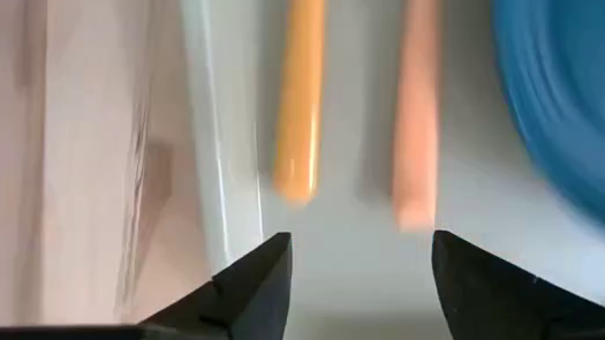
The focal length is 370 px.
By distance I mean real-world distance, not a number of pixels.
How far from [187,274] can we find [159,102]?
8.6cm

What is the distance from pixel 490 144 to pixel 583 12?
65 mm

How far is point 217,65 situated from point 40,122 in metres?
0.082

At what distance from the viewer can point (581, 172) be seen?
16.4 centimetres

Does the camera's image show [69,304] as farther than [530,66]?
Yes

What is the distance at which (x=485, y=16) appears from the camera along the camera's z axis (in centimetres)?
15.8

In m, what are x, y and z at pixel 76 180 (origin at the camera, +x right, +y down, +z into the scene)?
(-0.104, 0.005, 0.179)

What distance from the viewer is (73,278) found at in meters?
0.194

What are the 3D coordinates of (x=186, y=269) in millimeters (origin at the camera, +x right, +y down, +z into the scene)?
(-58, 50, 191)

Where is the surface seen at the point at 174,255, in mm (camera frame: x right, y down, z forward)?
(-63, 42, 189)

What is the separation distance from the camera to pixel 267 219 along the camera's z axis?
0.600ft

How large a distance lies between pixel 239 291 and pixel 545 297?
5.6cm

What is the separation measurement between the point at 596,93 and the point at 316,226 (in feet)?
0.460

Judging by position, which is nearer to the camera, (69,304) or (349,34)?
(349,34)

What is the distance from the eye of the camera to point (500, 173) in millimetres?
175

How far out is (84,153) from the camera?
6.91 inches

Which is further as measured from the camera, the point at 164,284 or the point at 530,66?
the point at 164,284

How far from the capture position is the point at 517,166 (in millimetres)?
175

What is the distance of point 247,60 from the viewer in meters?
0.163

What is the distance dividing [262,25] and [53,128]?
103mm

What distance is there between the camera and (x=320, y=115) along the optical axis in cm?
16.9
